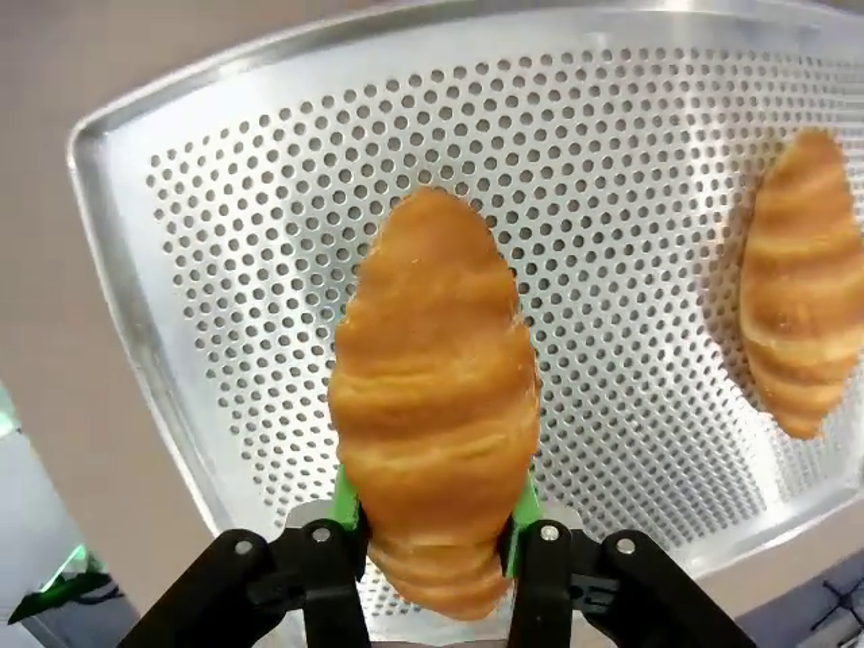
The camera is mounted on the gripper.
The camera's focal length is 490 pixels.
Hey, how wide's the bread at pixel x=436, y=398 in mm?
49 mm
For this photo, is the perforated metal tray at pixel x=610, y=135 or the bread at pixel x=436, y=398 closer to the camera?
The bread
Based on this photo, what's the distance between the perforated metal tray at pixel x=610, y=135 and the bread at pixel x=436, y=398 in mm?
127 mm
